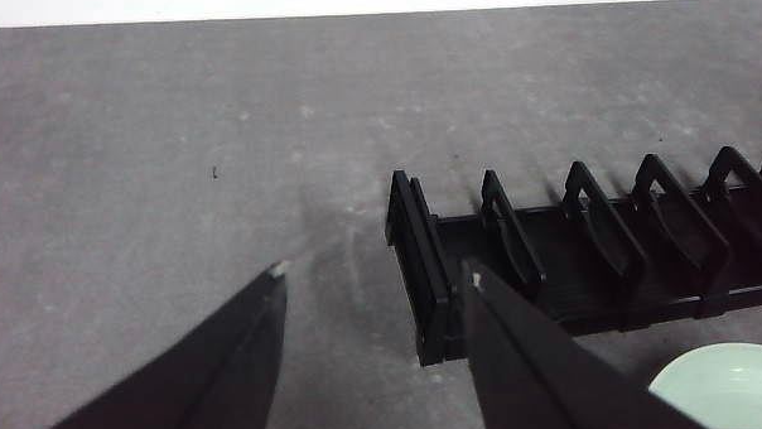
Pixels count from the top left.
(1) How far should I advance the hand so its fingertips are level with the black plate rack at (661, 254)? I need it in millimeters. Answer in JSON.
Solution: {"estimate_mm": 312}
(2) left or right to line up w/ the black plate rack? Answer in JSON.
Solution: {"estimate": "right"}
